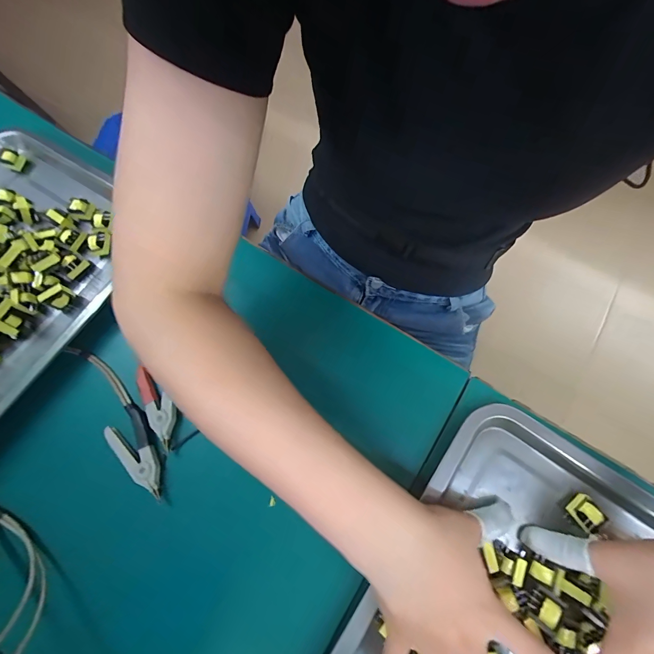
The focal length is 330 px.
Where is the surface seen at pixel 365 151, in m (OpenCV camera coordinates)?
(0.041, -0.189, 0.352)

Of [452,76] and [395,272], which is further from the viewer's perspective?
[395,272]

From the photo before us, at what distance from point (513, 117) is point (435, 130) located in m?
0.07

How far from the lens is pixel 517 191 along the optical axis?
321 mm

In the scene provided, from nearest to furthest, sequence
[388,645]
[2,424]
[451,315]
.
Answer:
[388,645]
[2,424]
[451,315]

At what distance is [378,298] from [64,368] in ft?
1.20

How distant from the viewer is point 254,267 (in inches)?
12.86

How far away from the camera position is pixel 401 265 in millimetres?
399

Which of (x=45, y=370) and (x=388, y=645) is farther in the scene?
(x=45, y=370)

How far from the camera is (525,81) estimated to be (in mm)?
296

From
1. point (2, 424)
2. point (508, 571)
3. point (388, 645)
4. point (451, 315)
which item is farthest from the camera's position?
point (451, 315)

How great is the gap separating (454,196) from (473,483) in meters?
0.29

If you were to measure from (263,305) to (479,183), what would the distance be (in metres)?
0.26

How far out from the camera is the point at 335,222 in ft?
1.37

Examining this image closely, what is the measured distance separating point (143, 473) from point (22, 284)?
239 mm

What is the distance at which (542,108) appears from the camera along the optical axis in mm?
295

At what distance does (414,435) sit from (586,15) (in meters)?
0.37

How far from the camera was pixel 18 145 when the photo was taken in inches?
16.18

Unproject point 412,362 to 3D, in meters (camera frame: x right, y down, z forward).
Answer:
(0.091, 0.038, 0.351)

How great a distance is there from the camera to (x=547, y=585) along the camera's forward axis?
25.5 centimetres

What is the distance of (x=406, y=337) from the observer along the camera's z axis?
36.3 cm

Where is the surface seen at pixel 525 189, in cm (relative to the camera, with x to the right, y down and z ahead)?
(19.1, -13.3, 31.6)

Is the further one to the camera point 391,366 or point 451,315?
point 451,315
